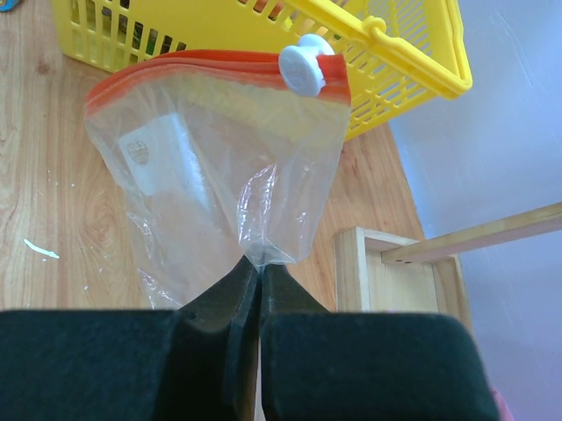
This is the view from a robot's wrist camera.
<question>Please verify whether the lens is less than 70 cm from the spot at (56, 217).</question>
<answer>Yes</answer>
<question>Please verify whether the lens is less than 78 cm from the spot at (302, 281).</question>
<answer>Yes</answer>
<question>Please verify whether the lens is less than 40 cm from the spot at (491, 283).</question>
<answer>No</answer>
